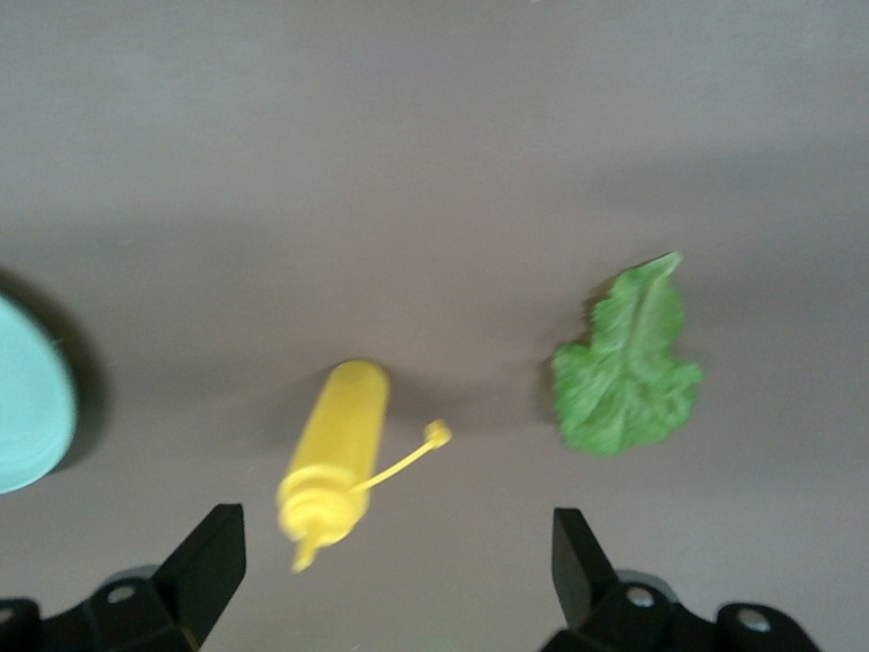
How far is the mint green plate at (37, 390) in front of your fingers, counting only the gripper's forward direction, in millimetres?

Close to 248 millimetres.

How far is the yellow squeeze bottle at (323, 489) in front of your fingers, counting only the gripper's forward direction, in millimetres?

Close to 111 millimetres.

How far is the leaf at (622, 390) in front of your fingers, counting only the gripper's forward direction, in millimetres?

Close to 244 millimetres.

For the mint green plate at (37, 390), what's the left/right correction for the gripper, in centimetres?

Roughly 30.2 centimetres left for the mint green plate at (37, 390).

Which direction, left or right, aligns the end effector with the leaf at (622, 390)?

I'm going with right.

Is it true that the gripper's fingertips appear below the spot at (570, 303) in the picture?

Yes.

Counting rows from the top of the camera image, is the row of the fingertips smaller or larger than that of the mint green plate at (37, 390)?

The row number is larger for the fingertips.

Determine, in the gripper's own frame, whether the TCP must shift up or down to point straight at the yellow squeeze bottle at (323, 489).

To aim directly at the yellow squeeze bottle at (323, 489), the end effector must shift, in its own frame, down.

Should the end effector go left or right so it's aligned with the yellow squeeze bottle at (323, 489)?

Left, judging by the image.

